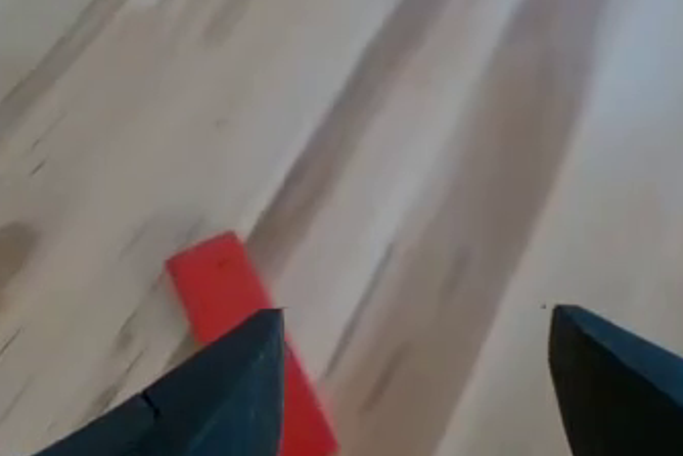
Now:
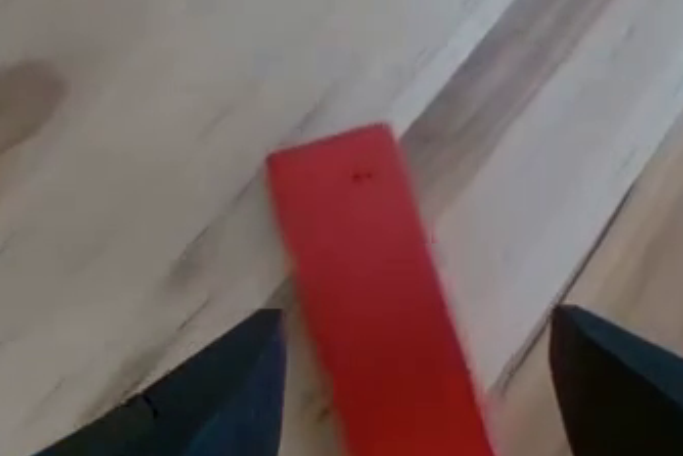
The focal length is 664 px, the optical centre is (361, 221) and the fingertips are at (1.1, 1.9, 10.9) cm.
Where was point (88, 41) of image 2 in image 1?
[49, 204]
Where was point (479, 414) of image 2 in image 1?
[310, 391]
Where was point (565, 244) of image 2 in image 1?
[353, 288]
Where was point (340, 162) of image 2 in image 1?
[209, 256]
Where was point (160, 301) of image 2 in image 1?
[112, 358]
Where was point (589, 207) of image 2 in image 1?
[364, 261]
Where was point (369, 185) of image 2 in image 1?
[228, 267]
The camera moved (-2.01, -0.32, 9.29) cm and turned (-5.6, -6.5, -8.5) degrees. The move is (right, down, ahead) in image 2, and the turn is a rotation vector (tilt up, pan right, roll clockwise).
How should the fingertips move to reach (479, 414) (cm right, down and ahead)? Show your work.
In image 1: (310, 391)
Lens distortion: small
Without the rotation = (310, 391) rotated by (5.6, 6.5, 8.5) degrees = (366, 319)
Disparity in x = 366 - 479 = -113 px
Pixels from centre = 366 - 361 = 5 px
Depth = (focal length × move right - pixels from centre × move ahead) / disparity = (664 × (-2.01) - 5 × 9.29) / (-113) = (-1334.64 - 46.45) / (-113) = -1381.09 / (-113) = 12.2 cm
Right of the camera = (x - centre x) × depth / focal length = (479 - 361) × 12.2 / 664 = 2.2 cm
Down from the camera = (y - centre y) × depth / focal length = (414 - 221) × 12.2 / 664 = 3.5 cm
Offset = (right, down, depth) - fingertips = (2.2, 3.5, 12.2) - (1.1, 1.9, 10.9) = (1.1, 1.6, 1.3) cm
Between the fingers? no
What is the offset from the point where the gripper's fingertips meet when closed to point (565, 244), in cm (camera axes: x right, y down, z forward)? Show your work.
In image 1: (353, 288)
Lens distortion: small
Without the rotation = (353, 288) rotated by (5.6, 6.5, 8.5) degrees = (423, 227)
Disparity in x = 423 - 565 = -142 px
Pixels from centre = 423 - 361 = 62 px
Depth = (focal length × move right - pixels from centre × move ahead) / disparity = (664 × (-2.01) - 62 × 9.29) / (-142) = (-1334.64 - 575.98) / (-142) = -1910.62 / (-142) = 13.5 cm
Right of the camera = (x - centre x) × depth / focal length = (565 - 361) × 13.5 / 664 = 4.1 cm
Down from the camera = (y - centre y) × depth / focal length = (244 - 221) × 13.5 / 664 = 0.5 cm
Offset = (right, down, depth) - fingertips = (4.1, 0.5, 13.5) - (1.1, 1.9, 10.9) = (3.0, -1.4, 2.6) cm
Between the fingers? no
